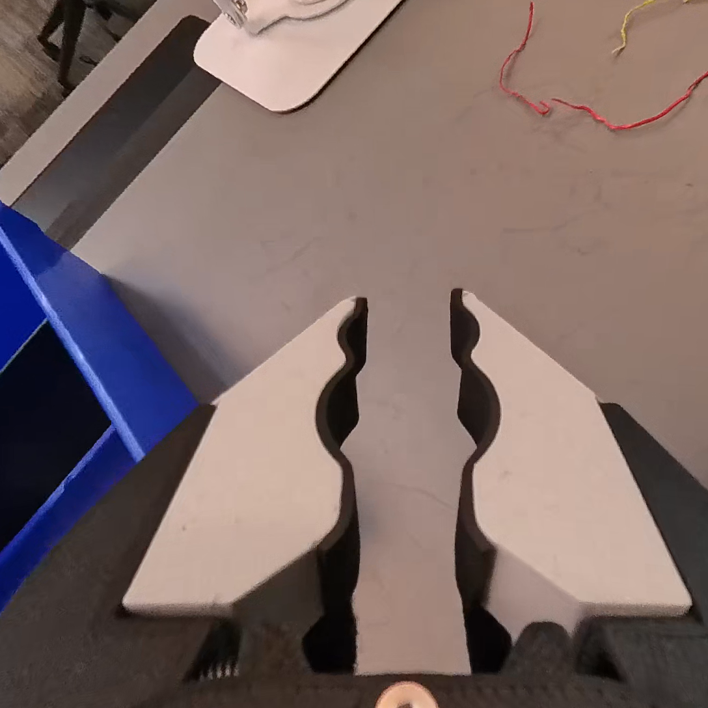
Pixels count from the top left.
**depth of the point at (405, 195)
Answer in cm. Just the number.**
31

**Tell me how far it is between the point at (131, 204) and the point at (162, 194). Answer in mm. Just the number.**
31

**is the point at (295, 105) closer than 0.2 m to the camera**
No.

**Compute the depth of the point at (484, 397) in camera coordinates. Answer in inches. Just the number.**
4

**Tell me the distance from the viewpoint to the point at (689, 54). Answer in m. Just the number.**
0.26

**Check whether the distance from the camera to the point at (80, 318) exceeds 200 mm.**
Yes.

